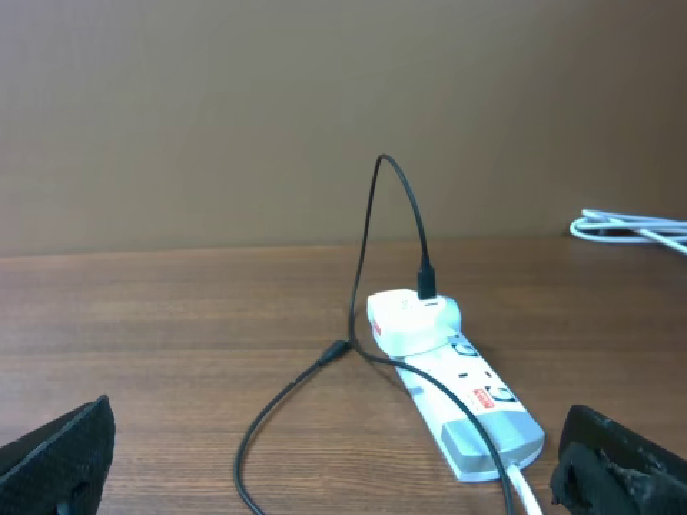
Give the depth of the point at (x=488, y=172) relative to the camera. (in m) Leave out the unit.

0.599

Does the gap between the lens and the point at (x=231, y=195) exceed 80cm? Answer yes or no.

No.

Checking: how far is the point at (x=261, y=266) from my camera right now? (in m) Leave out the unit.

0.578

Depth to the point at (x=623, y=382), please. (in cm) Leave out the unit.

36.9

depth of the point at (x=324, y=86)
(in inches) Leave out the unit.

21.7

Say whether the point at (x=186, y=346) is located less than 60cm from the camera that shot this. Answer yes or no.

Yes.

